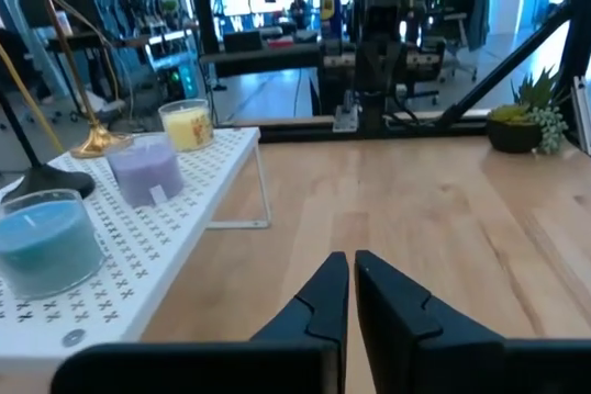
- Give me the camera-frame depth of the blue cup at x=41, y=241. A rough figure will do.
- 183 mm.
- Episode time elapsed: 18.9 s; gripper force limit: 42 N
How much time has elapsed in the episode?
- The elapsed episode time is 18.9 s.
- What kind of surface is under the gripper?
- A light wooden tabletop
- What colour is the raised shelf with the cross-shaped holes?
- White
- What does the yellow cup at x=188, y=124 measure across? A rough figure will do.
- 48 mm.
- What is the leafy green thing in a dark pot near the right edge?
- A potted plant
